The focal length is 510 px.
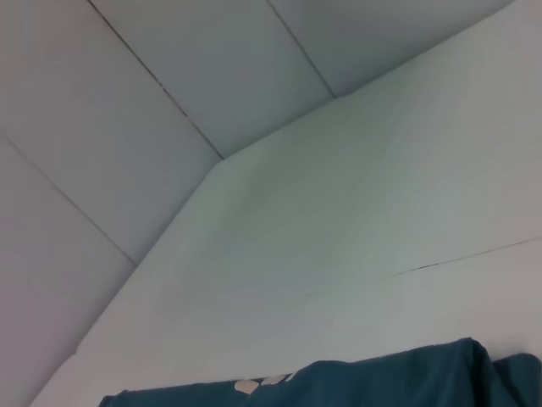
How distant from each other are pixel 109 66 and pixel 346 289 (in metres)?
0.853

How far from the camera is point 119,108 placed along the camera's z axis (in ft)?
3.729

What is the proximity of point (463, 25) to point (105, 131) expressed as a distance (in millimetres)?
729

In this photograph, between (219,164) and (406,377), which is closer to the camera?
(406,377)

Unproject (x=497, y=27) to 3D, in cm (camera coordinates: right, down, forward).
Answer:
(33.7, -27.1, 78.8)

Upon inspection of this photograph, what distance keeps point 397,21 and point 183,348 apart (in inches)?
25.84

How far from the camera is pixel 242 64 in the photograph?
109.9 centimetres

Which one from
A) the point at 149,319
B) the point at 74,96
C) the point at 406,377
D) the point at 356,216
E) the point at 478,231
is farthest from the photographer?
the point at 74,96

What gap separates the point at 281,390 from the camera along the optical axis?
449mm

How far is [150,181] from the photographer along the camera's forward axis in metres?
1.155

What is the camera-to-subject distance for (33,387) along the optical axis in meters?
0.882

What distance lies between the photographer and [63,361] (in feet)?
3.038

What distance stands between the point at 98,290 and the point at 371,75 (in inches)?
26.54

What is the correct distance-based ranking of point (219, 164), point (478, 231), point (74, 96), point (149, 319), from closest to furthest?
point (478, 231) < point (149, 319) < point (74, 96) < point (219, 164)

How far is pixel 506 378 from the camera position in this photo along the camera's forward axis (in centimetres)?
31.7

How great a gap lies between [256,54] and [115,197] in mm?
418

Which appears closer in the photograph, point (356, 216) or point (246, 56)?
point (356, 216)

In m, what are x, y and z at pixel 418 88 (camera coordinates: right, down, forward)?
(0.223, -0.182, 0.804)

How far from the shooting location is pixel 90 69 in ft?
3.606

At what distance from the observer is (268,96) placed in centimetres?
112.8

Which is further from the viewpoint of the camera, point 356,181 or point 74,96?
point 74,96

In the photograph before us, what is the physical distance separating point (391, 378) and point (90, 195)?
820 mm

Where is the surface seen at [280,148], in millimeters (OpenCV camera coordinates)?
(10, -116, 1048)
